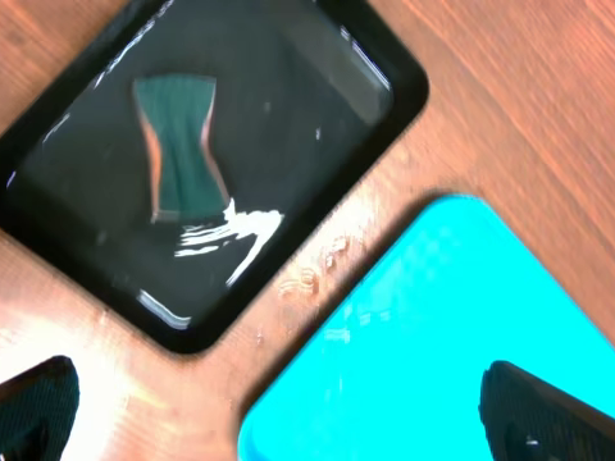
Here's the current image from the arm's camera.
(1) I'd like to know which is nearer the camera: point 26,240 or point 305,24.
Solution: Point 26,240
(2) Depth estimate for the waisted dark-green sponge at 178,147, please.
Solution: 0.294 m
(3) Out of point 328,242 and point 55,163, which one is the farther away?
Solution: Point 328,242
(4) depth of point 285,347
Solution: 0.348 m
(5) How much depth separates point 182,83 from point 477,231?
Solution: 0.093 m
(6) Any idea how far the waisted dark-green sponge at 178,147 is from point 182,83?
Solution: 0.045 m
